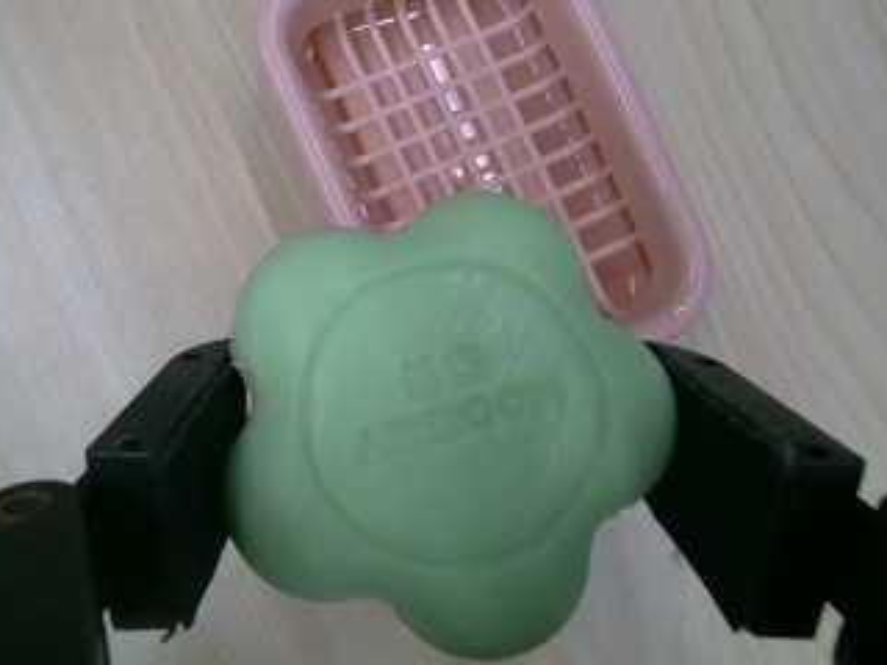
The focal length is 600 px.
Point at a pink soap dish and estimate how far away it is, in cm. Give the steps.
Pixel: (447, 98)
Endpoints: (303, 170), (672, 170)
Apparent size = 672 - 303 = 369 px
Physical size ≈ 9.3 cm
Depth = focal length × physical size / apparent size = 600 × 9.3 / 369 = 15.1 cm
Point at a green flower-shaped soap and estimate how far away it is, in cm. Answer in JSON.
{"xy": [458, 430], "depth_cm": 7.0}
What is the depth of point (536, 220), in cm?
7.4
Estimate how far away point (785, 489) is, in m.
0.065
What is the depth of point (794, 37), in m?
0.192
